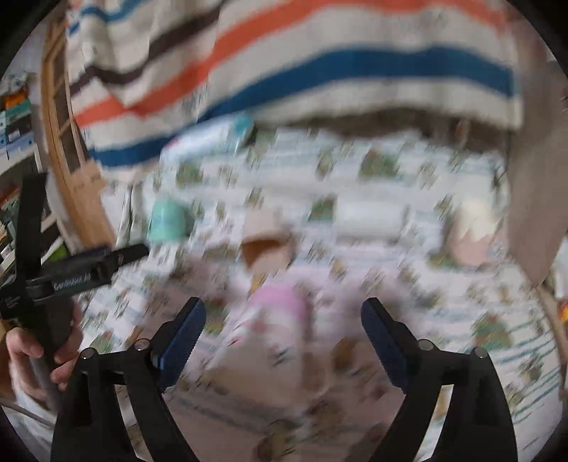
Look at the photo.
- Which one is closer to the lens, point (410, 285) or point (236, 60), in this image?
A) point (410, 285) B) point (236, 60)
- A
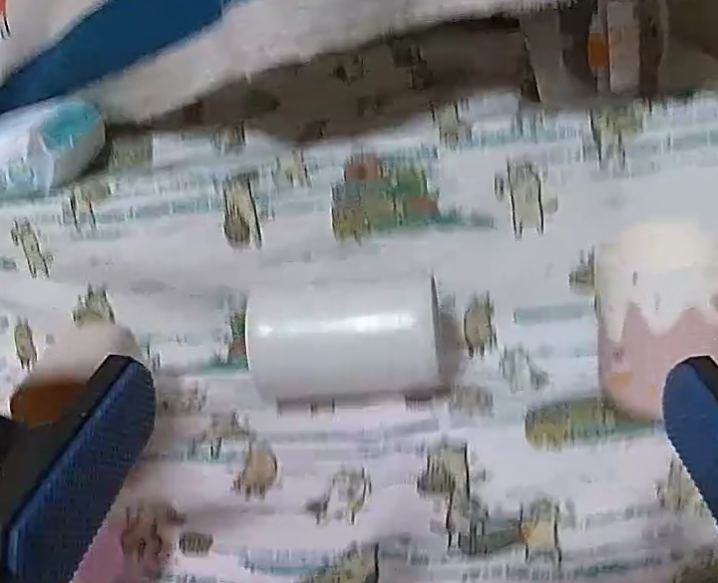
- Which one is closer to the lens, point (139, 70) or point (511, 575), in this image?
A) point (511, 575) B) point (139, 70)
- A
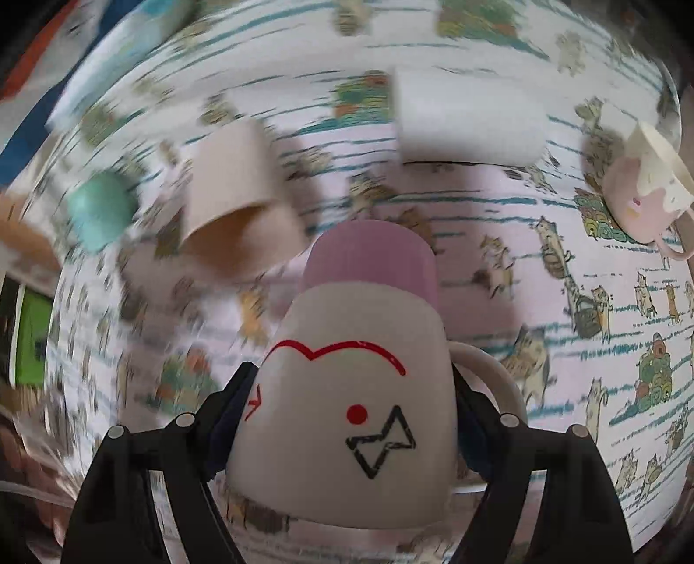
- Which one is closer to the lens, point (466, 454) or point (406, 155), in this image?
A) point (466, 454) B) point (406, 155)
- A
